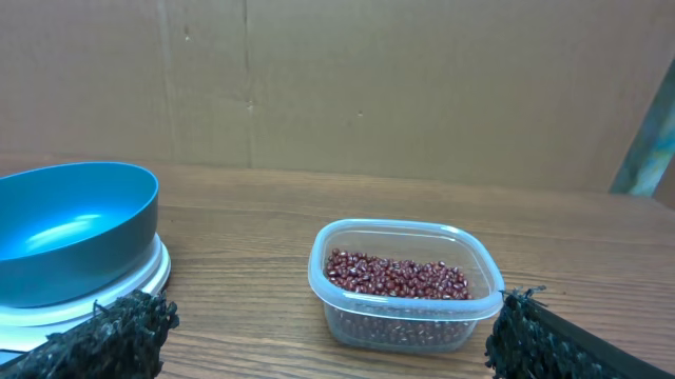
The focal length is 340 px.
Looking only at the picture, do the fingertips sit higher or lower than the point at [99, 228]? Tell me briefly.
In the picture, the fingertips appear lower than the point at [99, 228].
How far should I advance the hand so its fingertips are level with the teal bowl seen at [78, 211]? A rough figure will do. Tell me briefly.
Still 0.25 metres.
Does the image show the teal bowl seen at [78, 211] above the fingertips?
Yes.
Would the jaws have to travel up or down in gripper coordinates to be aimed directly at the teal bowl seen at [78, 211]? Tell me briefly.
It's down.
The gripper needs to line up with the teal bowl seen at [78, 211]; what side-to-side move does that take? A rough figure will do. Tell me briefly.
0.28 metres left, roughly.
